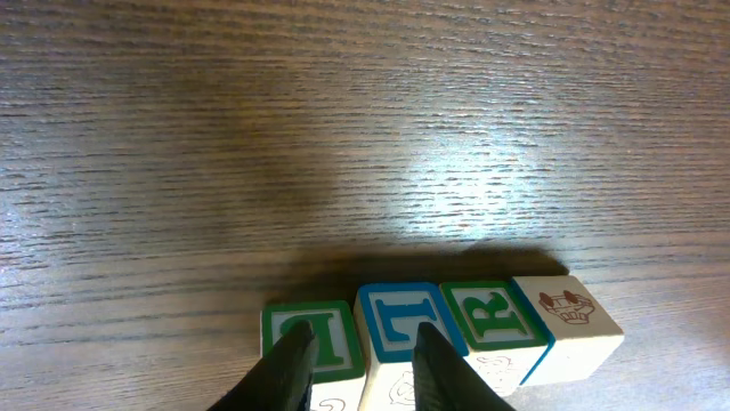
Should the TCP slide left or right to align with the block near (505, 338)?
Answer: right
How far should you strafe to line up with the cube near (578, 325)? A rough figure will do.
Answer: 7 cm right
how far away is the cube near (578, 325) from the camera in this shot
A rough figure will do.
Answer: 12 cm
